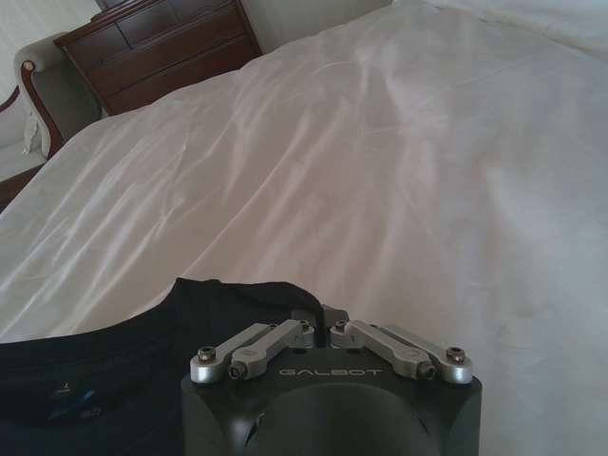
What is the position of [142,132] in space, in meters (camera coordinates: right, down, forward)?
(-0.378, -0.238, 0.889)

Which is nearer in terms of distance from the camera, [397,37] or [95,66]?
[397,37]

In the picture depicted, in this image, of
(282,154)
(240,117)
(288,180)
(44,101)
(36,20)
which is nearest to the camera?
(288,180)

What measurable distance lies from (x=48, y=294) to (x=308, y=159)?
40.0 centimetres

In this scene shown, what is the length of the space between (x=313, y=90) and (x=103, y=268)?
18.92 inches

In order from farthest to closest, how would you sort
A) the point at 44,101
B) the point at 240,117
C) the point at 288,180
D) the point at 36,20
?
1. the point at 36,20
2. the point at 44,101
3. the point at 240,117
4. the point at 288,180

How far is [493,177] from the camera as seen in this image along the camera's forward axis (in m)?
0.359

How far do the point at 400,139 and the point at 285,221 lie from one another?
18.6cm

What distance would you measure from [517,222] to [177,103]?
0.912m

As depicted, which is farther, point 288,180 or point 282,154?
point 282,154

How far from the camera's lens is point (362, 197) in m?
0.411

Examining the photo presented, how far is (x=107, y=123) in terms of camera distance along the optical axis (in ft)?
3.631

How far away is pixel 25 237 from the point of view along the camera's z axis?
683 mm

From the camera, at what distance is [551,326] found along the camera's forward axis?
247 millimetres

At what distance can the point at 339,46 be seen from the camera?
2.932 ft

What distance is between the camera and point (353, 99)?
2.017 ft

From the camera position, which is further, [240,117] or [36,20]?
[36,20]

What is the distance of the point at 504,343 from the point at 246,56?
8.226 feet

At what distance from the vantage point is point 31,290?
527mm

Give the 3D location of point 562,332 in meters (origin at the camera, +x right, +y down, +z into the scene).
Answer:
(0.173, 0.066, 0.242)

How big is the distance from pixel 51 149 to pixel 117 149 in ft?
6.269

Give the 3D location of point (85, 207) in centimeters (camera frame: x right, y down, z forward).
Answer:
(-39.5, -4.4, 68.4)

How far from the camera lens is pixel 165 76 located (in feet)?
7.914
